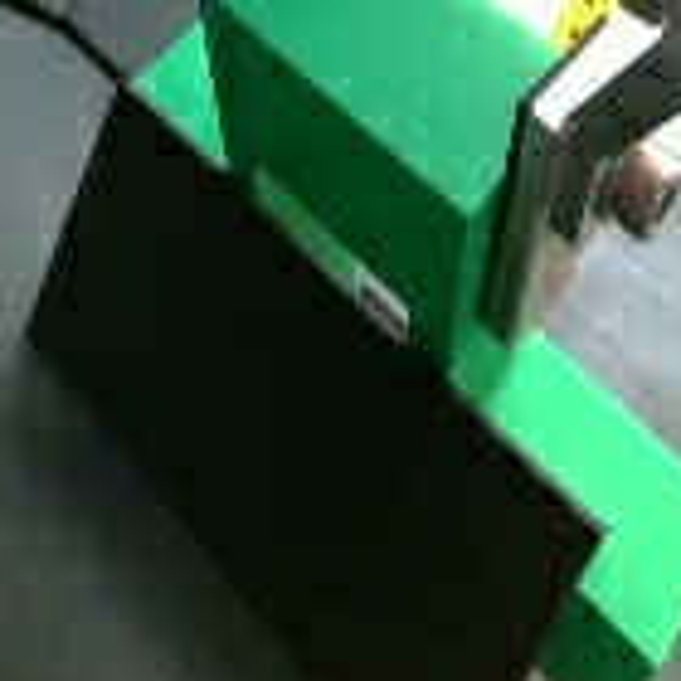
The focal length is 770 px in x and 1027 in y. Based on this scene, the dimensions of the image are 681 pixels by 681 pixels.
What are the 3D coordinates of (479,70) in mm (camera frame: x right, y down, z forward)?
(30, -44, 165)

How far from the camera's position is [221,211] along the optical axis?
151mm

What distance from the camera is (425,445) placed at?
132mm

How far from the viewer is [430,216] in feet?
0.51

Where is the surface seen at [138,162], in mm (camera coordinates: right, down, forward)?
(-43, -28, 160)

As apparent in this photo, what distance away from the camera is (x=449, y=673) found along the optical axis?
0.13 metres

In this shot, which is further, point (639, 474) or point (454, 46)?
point (639, 474)

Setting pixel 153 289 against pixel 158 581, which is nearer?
pixel 158 581

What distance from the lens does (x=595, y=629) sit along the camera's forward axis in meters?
0.20

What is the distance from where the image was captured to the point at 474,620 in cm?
12.8

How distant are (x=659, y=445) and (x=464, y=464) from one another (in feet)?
0.34

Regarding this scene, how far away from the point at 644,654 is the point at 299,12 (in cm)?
14.2

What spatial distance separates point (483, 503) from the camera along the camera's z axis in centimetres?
12.8

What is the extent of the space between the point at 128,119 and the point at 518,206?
82 millimetres

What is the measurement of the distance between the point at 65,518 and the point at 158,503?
24mm

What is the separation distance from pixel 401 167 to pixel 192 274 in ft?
0.15

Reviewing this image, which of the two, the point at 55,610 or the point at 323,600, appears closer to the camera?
the point at 55,610

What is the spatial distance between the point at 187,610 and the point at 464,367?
90mm

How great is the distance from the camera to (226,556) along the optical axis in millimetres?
149

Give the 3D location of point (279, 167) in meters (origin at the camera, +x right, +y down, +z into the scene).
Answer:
(-0.015, -0.033, 0.192)

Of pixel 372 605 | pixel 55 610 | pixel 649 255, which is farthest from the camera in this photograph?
pixel 649 255

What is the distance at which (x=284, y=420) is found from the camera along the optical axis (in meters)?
0.14

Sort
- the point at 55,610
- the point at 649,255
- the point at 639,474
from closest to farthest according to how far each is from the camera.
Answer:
the point at 55,610 < the point at 639,474 < the point at 649,255
